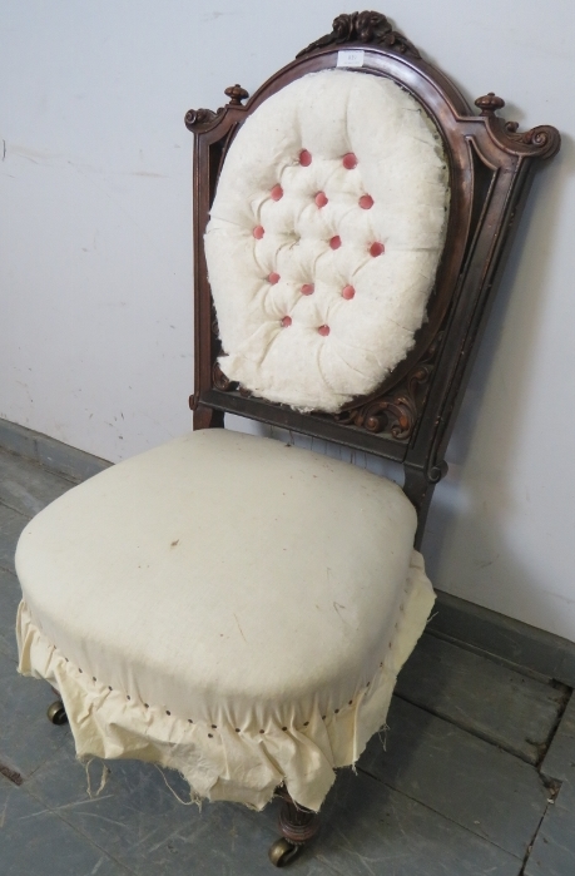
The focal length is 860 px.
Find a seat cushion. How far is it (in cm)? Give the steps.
Position in the image: (223, 610)
Opposite edges: (24, 599), (426, 618)
Size in pixels = √((426 - 24)² + (618 - 599)²) = 402 px
True size ≈ 46.6 cm
Distance from the camera = focal length · true size / size in pixels = 860 · 46.6 / 402 = 99.7 cm
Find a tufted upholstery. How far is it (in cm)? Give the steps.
Position in the image: (326, 238)
Opposite edges: (293, 406), (358, 73)
Size in pixels = √((358 - 293)² + (406 - 73)²) = 339 px
True size ≈ 45.3 cm
Distance from the camera = focal length · true size / size in pixels = 860 · 45.3 / 339 = 114.9 cm
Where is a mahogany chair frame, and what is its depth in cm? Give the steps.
Position in the image: (455, 287)
Opposite edges: (305, 839), (411, 49)
Size in pixels = √((411 - 305)² + (839 - 49)²) = 797 px
True size ≈ 104.4 cm
Distance from the camera = focal length · true size / size in pixels = 860 · 104.4 / 797 = 112.7 cm
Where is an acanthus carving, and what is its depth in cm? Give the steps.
Position in the image: (363, 33)
Opposite edges: (300, 52), (414, 45)
Size in pixels = √((414 - 300)² + (52 - 45)²) = 114 px
True size ≈ 14.8 cm
Distance from the camera = focal length · true size / size in pixels = 860 · 14.8 / 114 = 111.6 cm
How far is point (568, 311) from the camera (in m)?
1.173
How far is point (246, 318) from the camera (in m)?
1.230
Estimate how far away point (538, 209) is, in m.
1.143
